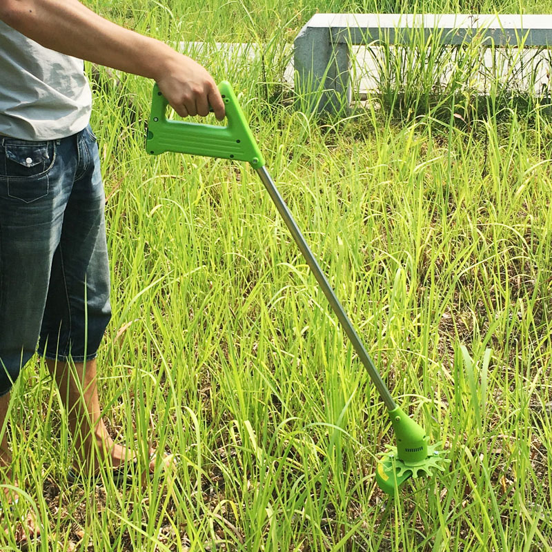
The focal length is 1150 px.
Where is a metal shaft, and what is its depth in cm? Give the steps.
Position in the image: (326, 286)
Opposite edges: (260, 168), (392, 408)
Span in the image = √((392 - 260)² + (408 - 168)²) = 274 px
Physical span ≈ 52.1 cm
Depth = focal length · physical span / span in the image = 1150 · 52.1 / 274 = 218.7 cm
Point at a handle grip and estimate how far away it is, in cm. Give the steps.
Position in the image: (203, 133)
Opposite edges: (148, 125), (254, 140)
Span in the image = √((254 - 148)² + (140 - 125)²) = 107 px
Physical span ≈ 19.3 cm
Depth = focal length · physical span / span in the image = 1150 · 19.3 / 107 = 207.4 cm
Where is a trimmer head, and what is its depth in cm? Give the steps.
Position in the image: (407, 455)
Opposite edges: (393, 494), (418, 424)
Span in the image = √((418 - 393)² + (494 - 424)²) = 74 px
Physical span ≈ 14.5 cm
Depth = focal length · physical span / span in the image = 1150 · 14.5 / 74 = 225.3 cm
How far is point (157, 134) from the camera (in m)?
2.079
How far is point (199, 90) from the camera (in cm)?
195.3
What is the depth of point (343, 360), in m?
2.467
